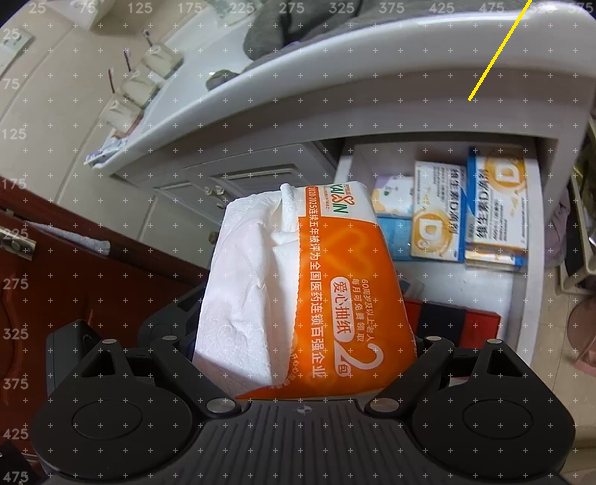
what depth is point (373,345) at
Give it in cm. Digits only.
9
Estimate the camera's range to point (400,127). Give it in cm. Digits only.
24
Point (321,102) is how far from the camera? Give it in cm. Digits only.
23
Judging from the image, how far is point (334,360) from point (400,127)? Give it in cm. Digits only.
24
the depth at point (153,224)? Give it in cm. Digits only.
81
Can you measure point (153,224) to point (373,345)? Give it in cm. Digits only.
89
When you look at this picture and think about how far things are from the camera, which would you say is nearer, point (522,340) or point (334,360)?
point (334,360)
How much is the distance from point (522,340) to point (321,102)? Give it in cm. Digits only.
29
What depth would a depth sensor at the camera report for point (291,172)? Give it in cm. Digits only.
41
